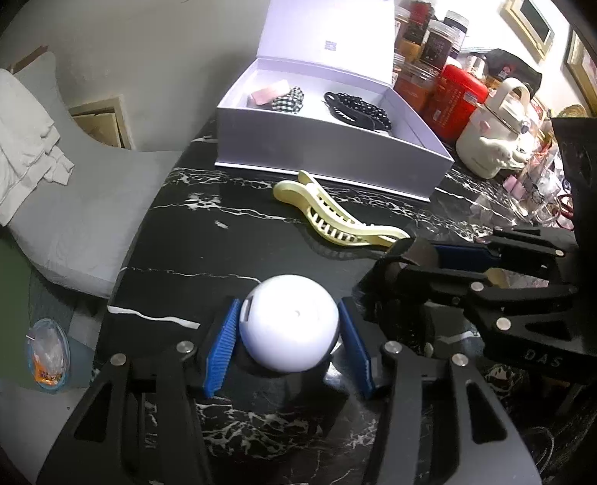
Input: So which is further, the surface at (x=290, y=251) or the surface at (x=306, y=342)?
Output: That's the surface at (x=290, y=251).
Input: Could you figure out which of the surface at (x=297, y=107) and the surface at (x=328, y=70) is farther away?
Output: Probably the surface at (x=328, y=70).
Input: What is the distance between the camera and the surface at (x=483, y=177)? Measure in inches.
Output: Approximately 12.2 inches.
Input: distance camera the surface at (x=168, y=246)
Measure in inches.
Output: About 5.7 inches from the camera.
Input: Checking: how far is the surface at (x=385, y=87) from my camera right now? Measure in inches.
Output: Close to 12.2 inches.
Input: Can you estimate how far the surface at (x=385, y=87) is from the surface at (x=328, y=70)? Measure in inches.
Output: approx 3.9 inches
